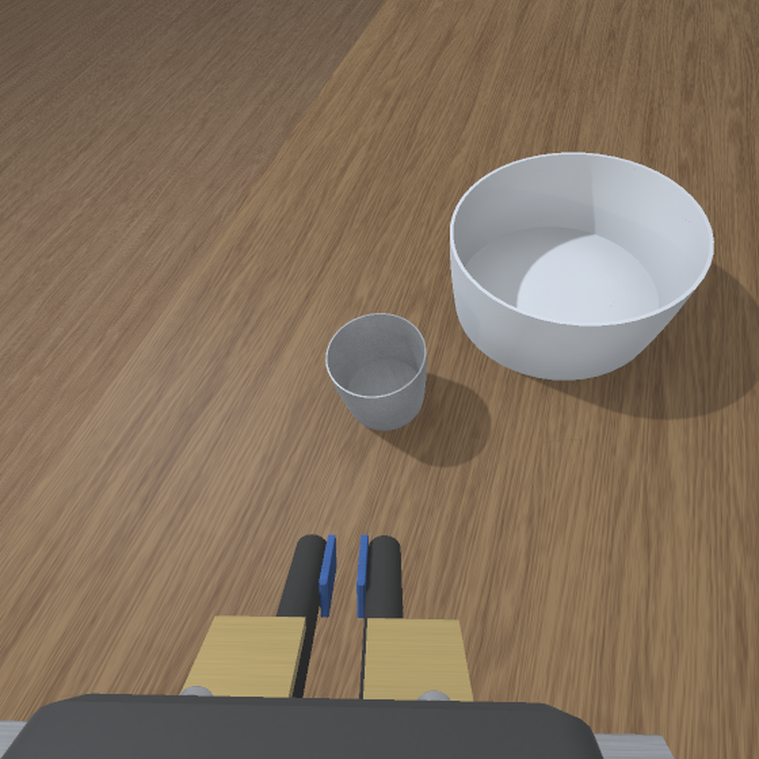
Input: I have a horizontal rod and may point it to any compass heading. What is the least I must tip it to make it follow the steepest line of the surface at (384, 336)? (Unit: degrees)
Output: ~87°.
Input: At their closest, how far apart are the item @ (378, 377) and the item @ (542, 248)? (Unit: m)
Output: ~0.046 m.
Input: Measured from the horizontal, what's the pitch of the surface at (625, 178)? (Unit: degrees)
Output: ~89°.
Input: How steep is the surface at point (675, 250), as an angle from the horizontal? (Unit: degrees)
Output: ~86°.
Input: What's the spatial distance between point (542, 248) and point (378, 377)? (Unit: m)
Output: ~0.192 m.
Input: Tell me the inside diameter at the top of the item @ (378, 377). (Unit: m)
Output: ~0.065 m.
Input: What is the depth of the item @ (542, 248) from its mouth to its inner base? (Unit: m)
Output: ~0.068 m.
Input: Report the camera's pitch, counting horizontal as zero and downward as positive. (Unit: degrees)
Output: ~59°.
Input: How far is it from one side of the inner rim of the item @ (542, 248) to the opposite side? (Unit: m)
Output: ~0.167 m.
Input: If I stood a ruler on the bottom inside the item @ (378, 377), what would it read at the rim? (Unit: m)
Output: ~0.053 m.
